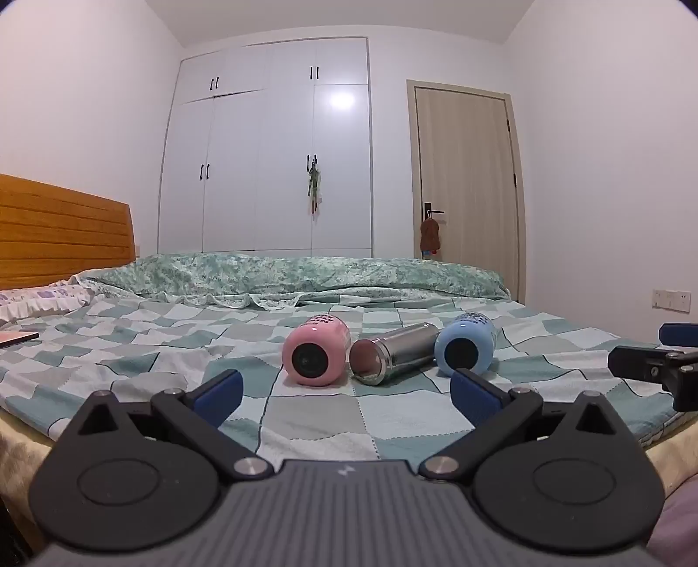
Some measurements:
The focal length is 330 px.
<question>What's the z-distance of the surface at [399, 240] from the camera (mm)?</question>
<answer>2346 millimeters.</answer>
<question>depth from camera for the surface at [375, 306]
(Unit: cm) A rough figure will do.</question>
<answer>106 centimeters.</answer>
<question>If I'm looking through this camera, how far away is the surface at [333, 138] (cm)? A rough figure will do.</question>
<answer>229 centimeters.</answer>
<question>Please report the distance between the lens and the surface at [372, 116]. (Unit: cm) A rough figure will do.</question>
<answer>227 centimeters.</answer>
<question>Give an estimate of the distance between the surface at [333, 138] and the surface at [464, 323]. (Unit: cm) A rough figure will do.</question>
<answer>224 centimeters.</answer>
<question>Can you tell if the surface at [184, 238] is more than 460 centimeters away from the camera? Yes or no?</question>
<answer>No.</answer>
